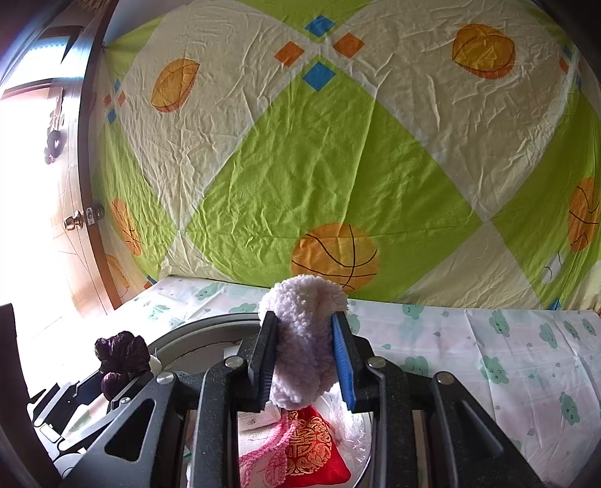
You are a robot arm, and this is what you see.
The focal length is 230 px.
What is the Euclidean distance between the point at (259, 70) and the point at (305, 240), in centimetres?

29.3 centimetres

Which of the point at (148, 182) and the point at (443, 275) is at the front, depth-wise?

the point at (443, 275)

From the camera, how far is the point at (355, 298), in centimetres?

40.8 centimetres

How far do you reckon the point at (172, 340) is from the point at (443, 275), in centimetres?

42.8 centimetres

